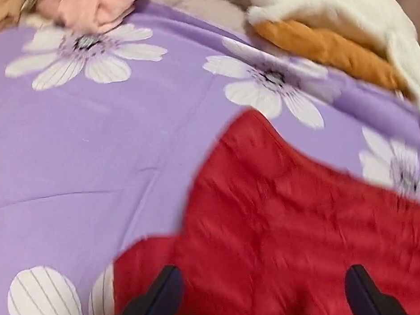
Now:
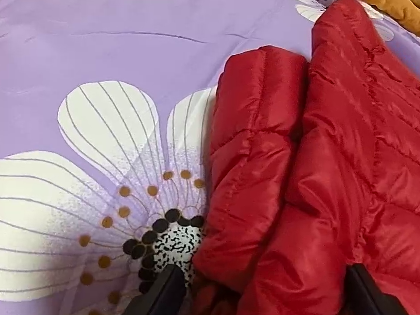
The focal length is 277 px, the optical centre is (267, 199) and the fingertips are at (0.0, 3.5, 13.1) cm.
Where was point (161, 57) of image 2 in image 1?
[75, 226]
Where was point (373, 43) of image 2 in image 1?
[277, 165]
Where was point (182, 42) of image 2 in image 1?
[92, 198]
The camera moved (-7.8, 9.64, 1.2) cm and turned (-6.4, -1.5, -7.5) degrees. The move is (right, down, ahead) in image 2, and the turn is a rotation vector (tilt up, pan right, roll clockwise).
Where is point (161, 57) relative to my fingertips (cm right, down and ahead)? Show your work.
In image 1: (75, 226)
Lens distortion: too large to triangulate
Depth by eye ≈ 19.4 cm
Right of the camera ≈ -8.7 cm
Down from the camera ≈ -11.6 cm
From the fingertips = (right, down, depth) - fingertips = (-8.7, -11.6, 19.4) - (0.0, 3.5, 13.1) = (-8.7, -15.1, 6.3) cm
Would the fingertips close on that exact spot? no
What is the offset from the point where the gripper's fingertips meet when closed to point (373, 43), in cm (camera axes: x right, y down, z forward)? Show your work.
In image 1: (277, 165)
Lens distortion: too large to triangulate
Depth by eye ≈ 19.9 cm
Right of the camera ≈ 9.2 cm
Down from the camera ≈ -13.4 cm
From the fingertips = (right, down, depth) - fingertips = (9.2, -13.4, 19.9) - (0.0, 3.5, 13.1) = (9.2, -16.9, 6.8) cm
Would the fingertips close on that exact spot? no
